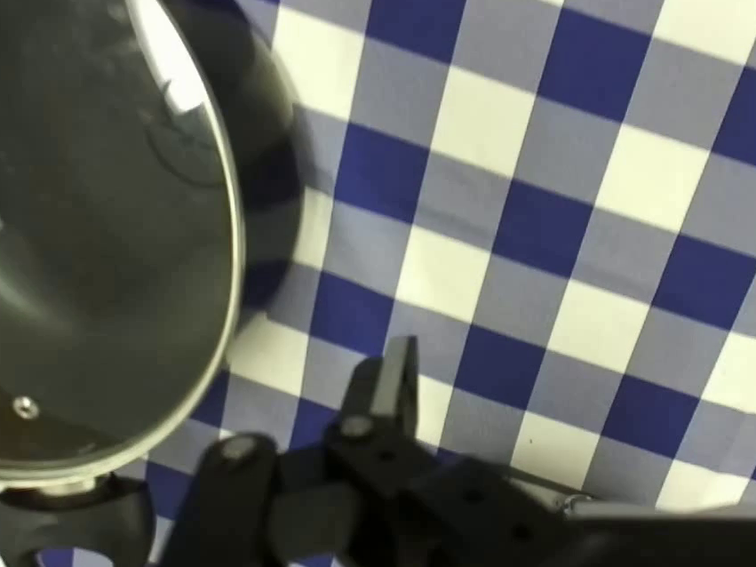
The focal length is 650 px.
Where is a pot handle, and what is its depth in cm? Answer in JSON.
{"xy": [97, 520], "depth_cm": 29.7}
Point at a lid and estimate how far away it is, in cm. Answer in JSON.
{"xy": [73, 253], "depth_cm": 36.7}
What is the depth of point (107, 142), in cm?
33.7
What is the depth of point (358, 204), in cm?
33.9
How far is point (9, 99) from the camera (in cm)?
33.2
